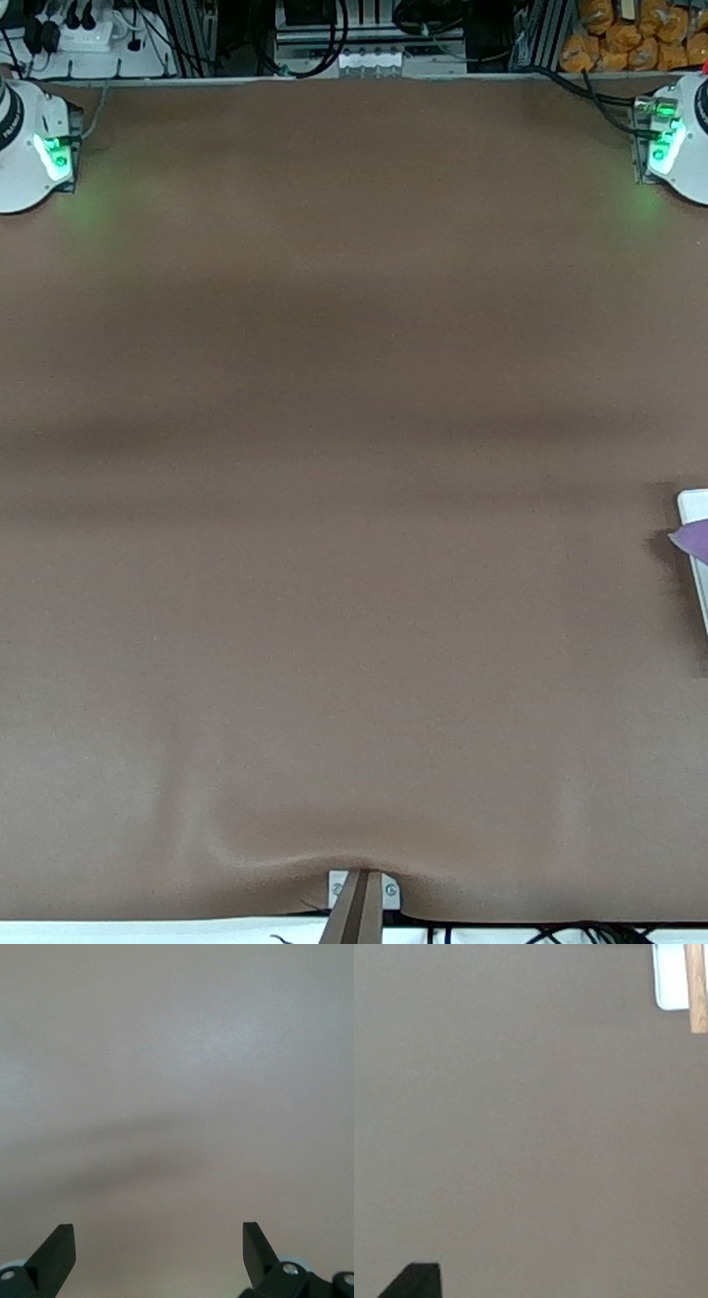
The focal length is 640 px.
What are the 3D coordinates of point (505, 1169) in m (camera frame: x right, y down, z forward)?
(-0.023, 0.048, 0.676)

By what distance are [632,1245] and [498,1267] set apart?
0.145m

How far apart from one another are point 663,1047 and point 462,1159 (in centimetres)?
23.6

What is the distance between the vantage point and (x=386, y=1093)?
26.80 inches

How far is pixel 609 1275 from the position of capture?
68.5cm

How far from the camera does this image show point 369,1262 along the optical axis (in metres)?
0.749

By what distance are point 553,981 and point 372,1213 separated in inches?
12.34

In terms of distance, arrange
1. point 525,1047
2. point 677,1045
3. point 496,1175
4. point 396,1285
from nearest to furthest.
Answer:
1. point 396,1285
2. point 677,1045
3. point 525,1047
4. point 496,1175

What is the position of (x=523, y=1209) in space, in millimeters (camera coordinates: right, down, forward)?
(-5, 90, 685)

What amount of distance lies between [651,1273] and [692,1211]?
0.276 feet

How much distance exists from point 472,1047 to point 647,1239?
26.1 centimetres

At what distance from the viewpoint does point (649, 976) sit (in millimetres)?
577

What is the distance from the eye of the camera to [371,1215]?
0.730 meters

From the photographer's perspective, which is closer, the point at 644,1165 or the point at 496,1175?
the point at 644,1165

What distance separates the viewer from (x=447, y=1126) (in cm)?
67.6

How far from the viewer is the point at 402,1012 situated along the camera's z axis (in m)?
0.649

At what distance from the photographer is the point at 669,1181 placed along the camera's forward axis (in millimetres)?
635

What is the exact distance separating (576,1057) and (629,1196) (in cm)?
15.1

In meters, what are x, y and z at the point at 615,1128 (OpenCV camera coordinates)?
(0.084, 0.007, 0.632)

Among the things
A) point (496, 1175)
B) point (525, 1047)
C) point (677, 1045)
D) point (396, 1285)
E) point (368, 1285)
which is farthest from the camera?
point (368, 1285)

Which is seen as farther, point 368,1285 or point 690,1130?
point 368,1285

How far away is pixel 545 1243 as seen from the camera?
0.691 m
